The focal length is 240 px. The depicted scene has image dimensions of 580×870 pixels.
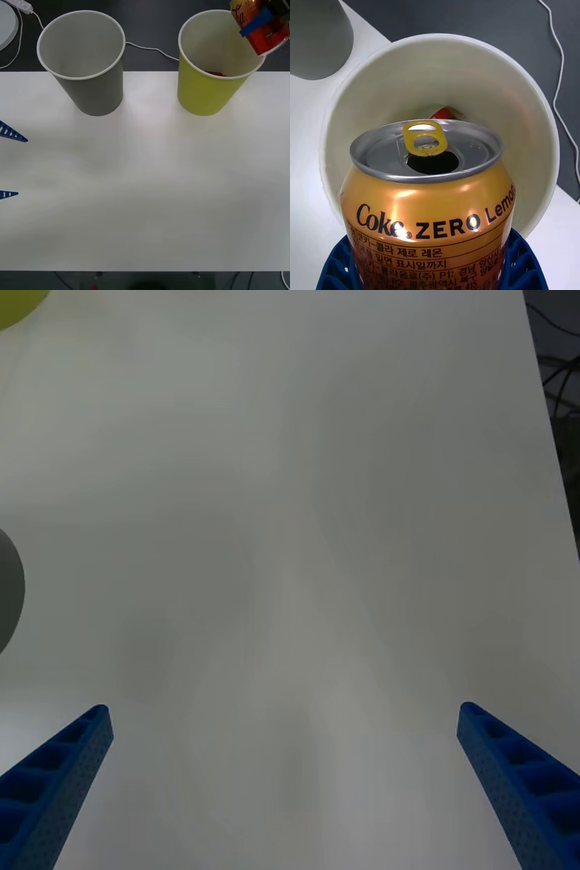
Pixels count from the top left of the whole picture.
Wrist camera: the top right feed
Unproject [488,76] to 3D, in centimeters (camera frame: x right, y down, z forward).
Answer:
(5.5, -7.0, 24.7)

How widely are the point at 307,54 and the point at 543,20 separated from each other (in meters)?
1.097

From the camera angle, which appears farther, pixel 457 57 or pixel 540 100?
pixel 457 57

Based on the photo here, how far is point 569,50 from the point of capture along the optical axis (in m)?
1.079

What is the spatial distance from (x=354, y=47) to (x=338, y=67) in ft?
0.167

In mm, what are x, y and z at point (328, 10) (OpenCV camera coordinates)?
(-155, -195, 344)

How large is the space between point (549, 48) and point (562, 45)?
0.056 meters

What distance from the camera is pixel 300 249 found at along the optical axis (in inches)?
17.55

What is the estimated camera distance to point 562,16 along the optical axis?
3.589 ft

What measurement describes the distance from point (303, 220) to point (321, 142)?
1.032 feet

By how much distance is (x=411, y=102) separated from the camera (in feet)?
1.070

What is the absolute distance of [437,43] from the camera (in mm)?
222

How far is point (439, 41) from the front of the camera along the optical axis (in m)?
0.219

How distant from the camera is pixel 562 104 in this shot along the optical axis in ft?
3.479

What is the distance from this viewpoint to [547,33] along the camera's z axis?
1.092m

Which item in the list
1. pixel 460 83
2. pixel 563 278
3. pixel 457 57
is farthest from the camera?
pixel 563 278

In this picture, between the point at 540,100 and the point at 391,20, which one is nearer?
the point at 540,100

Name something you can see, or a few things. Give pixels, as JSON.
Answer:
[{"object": "can", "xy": [426, 214]}]
